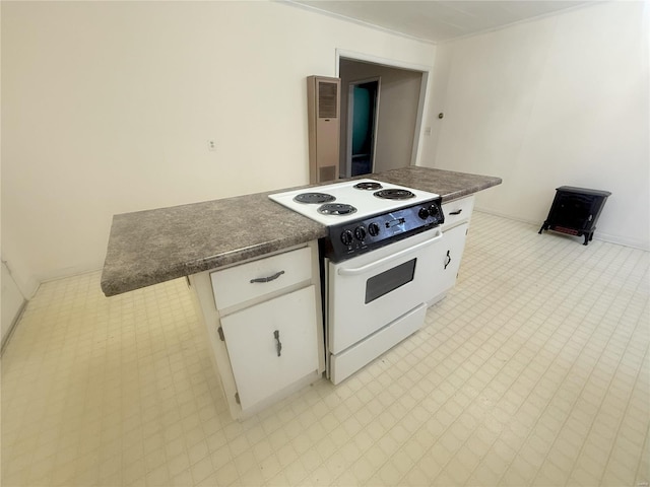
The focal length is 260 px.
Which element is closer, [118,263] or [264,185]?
[118,263]

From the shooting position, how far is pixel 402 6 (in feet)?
8.61

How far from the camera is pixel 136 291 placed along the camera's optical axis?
219cm

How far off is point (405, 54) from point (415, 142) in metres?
1.29

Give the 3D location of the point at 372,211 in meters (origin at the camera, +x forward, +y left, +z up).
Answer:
(1.13, -0.20, 0.14)

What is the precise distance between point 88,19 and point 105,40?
126 mm

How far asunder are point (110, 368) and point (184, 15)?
105 inches

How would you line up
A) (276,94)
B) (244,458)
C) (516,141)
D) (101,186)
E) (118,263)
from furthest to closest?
1. (516,141)
2. (276,94)
3. (101,186)
4. (244,458)
5. (118,263)

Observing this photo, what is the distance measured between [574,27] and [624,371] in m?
3.32

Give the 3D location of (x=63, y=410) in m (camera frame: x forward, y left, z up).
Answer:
(1.28, 1.27, -0.81)

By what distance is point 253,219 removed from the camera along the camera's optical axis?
3.60 feet

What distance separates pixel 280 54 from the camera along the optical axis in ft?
8.75

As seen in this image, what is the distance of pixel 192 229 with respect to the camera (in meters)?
1.01

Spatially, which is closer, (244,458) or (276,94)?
(244,458)

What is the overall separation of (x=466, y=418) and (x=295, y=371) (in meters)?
0.83

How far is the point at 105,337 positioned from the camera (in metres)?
1.71

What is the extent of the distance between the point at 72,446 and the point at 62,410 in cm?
25

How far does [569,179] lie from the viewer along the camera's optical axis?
3043 mm

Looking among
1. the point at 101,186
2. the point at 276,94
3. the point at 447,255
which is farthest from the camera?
the point at 276,94

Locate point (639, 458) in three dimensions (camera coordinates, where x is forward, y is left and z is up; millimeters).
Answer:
(1069, -1283, -877)

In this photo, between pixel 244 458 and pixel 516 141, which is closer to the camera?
pixel 244 458

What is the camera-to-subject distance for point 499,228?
3352mm

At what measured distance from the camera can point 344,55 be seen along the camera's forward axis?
3.08 meters
